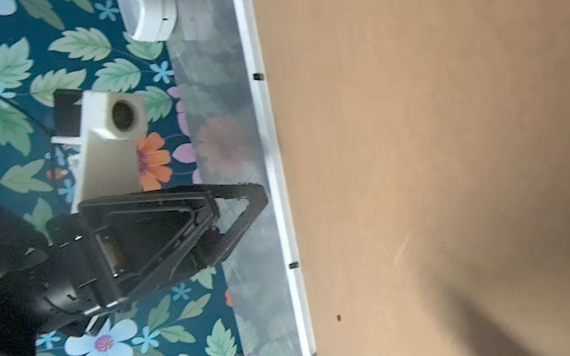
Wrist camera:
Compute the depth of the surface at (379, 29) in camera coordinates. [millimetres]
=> 106 millimetres.
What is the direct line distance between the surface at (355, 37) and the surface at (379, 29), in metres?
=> 0.017 metres.
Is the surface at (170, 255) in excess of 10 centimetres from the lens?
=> Yep.
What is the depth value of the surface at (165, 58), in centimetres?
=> 86.3 centimetres.
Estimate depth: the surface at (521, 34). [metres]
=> 0.059 metres.
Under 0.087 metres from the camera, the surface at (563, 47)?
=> Yep.
